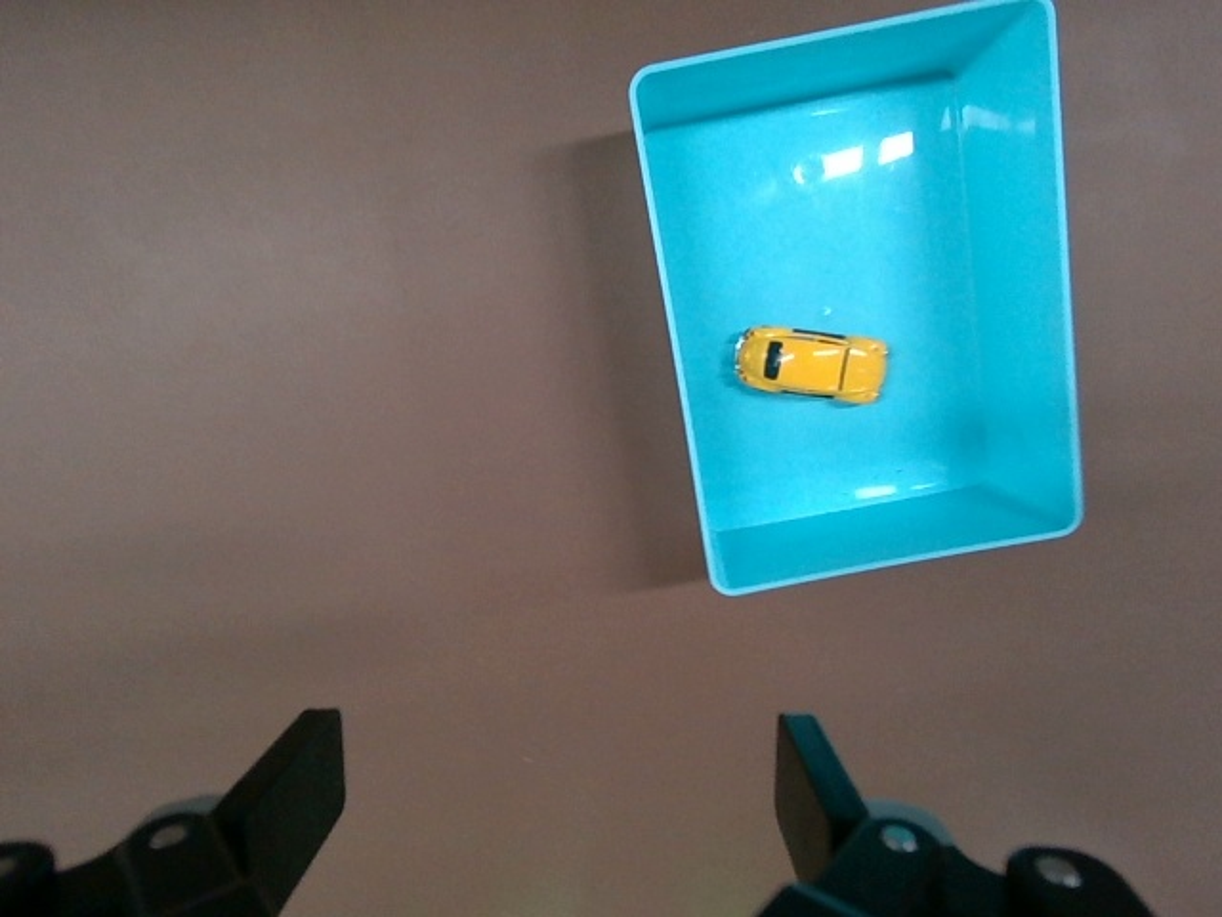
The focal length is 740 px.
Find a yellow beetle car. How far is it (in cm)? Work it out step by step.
Position in the image: (795, 362)
Edges: (735, 355), (885, 373)
Apparent span = √((885 - 735)² + (373 - 355)²) = 151 px
True span ≈ 10.8 cm
Depth = focal length × true span / apparent span = 740 × 10.8 / 151 = 52.9 cm
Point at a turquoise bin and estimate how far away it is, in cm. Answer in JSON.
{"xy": [860, 180], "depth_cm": 52.4}
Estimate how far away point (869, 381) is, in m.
0.528
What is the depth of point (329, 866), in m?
0.633
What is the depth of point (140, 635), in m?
0.586
